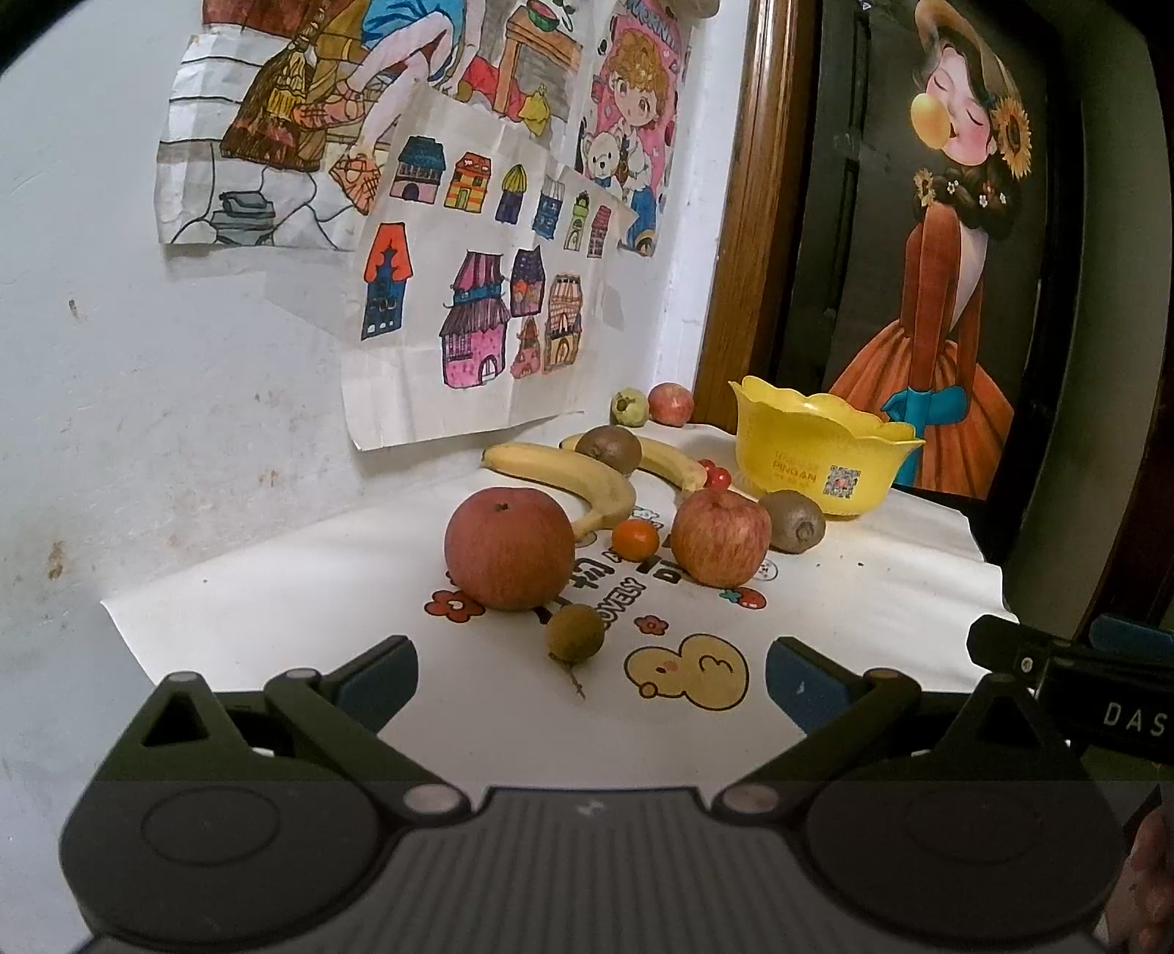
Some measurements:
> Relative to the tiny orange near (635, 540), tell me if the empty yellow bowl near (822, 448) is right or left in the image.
Right
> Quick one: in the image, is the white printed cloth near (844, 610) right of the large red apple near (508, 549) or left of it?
Right
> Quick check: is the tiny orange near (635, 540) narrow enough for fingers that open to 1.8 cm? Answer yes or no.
No
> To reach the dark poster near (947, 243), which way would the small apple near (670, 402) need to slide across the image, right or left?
Right
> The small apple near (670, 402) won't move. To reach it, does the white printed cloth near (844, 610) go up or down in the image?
Up
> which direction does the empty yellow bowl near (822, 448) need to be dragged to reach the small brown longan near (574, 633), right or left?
Left
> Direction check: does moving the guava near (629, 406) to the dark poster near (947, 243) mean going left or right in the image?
Right
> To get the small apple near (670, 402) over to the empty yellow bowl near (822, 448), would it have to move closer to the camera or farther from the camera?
Closer
